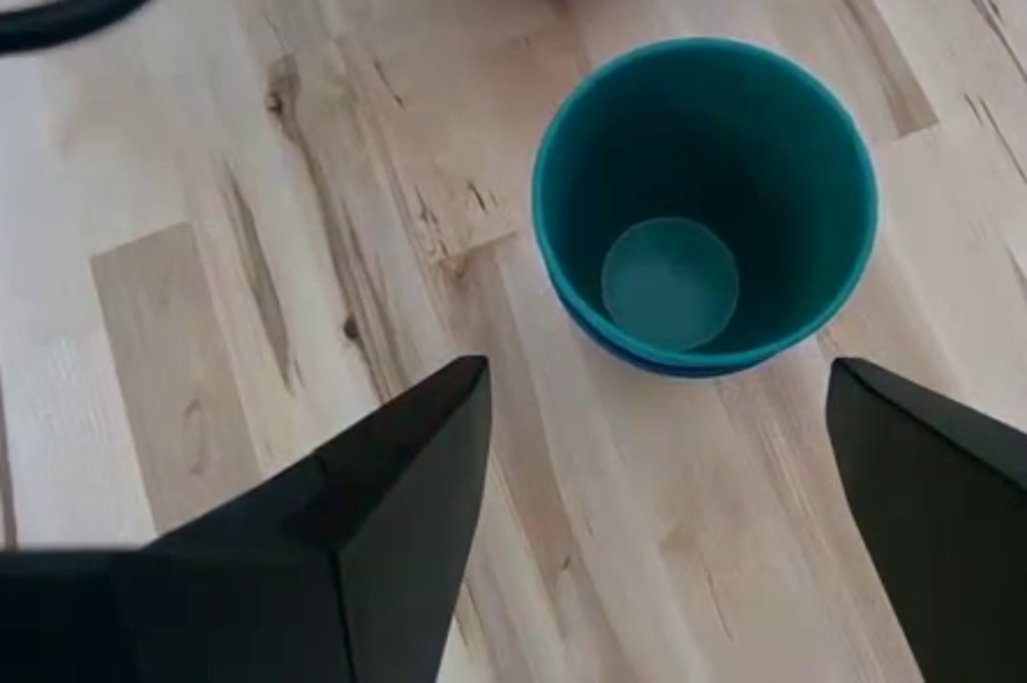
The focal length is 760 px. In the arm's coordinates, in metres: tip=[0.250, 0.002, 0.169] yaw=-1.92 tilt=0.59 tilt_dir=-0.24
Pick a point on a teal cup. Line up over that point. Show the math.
Teal cup: pixel (705, 199)
Spot straight below the gripper: (658, 428)
Gap right in the picture ≈ 0.017 m
Gap up in the picture ≈ 0.081 m
Picture right, in the arm's axes = (cos(yaw), sin(yaw)) = (cos(-1.92), sin(-1.92)) = (-0.342, -0.940)
Picture up, in the arm's axes = (-sin(yaw), cos(yaw)) = (0.940, -0.342)
Move = gap right * picture right + gap up * picture up = 0.017 * (-0.342, -0.940) + 0.081 * (0.940, -0.342) = (0.070, -0.044) m
Target = tip + move = (0.250, 0.002) + (0.070, -0.044) = (0.320, -0.042) m
Distance to move = sqrt(0.070^2 + (-0.044)^2) = 0.083 m
Lined up to begin with (within 0.02 m)? 0.083 >= 0.02, so no
